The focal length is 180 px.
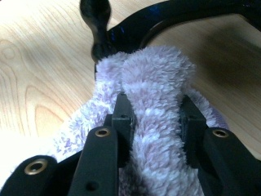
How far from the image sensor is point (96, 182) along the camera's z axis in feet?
0.163

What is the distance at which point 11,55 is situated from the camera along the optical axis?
197 millimetres

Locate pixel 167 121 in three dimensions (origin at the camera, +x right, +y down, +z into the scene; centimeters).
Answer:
(1.7, 1.1, 8.2)

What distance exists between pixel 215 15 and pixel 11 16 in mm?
280

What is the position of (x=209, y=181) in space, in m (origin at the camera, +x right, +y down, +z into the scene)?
(0.029, 0.031, 0.064)

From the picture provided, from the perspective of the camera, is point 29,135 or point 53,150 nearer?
point 53,150

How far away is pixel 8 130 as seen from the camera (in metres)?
0.141

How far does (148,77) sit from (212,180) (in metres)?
0.053

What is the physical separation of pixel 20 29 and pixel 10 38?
0.80 inches

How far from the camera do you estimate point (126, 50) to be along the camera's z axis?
180 mm

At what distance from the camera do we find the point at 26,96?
0.527 ft

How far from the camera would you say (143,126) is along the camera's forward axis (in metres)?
0.082

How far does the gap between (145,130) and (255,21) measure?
232 millimetres

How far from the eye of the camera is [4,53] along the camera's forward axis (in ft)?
0.658

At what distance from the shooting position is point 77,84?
16.7 centimetres

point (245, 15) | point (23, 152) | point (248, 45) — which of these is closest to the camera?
point (23, 152)

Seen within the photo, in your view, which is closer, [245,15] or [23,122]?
[23,122]
